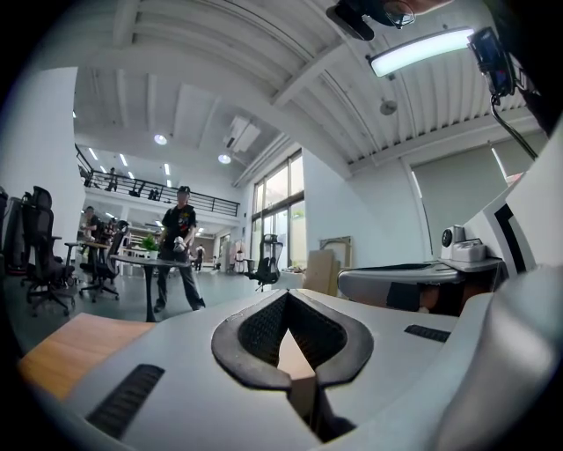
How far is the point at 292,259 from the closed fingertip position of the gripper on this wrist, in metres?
3.664

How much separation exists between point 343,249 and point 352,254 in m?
0.175

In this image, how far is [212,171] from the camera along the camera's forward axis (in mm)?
5597

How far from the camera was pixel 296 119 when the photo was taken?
4.573ft

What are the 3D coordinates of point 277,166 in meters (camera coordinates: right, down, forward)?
(-0.263, -2.312, 5.001)

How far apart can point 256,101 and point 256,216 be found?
14.561ft

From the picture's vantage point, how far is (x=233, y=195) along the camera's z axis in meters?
6.202

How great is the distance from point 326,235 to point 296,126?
203.1cm

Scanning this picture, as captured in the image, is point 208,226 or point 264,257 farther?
point 208,226

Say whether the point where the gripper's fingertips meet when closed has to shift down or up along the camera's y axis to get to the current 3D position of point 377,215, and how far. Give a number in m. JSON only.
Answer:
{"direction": "up", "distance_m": 0.207}

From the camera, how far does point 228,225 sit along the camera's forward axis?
5.922 m

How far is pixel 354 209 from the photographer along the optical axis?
2298 millimetres

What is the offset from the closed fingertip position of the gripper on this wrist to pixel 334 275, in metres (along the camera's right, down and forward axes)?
(0.874, 0.836, 2.049)

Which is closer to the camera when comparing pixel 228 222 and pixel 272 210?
pixel 272 210

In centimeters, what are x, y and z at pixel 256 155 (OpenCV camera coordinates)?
(-118.4, -294.8, 524.4)

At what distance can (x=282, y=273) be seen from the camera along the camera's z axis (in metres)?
2.741

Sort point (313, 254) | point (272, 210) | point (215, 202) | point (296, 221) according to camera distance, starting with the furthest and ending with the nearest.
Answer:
1. point (215, 202)
2. point (272, 210)
3. point (296, 221)
4. point (313, 254)

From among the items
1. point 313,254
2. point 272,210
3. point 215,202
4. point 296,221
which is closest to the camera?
point 313,254

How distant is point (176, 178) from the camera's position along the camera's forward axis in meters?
4.660

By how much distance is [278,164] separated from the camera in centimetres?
493.2

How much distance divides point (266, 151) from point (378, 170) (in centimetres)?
384.3

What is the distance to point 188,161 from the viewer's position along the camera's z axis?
15.880 ft

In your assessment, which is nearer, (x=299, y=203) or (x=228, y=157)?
(x=299, y=203)

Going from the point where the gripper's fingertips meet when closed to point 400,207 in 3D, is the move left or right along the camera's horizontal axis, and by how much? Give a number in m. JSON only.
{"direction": "right", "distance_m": 1.837}

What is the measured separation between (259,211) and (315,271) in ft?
11.892

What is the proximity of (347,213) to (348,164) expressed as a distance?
988 millimetres

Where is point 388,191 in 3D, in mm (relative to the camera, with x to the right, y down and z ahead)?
(1754, -554, 1873)
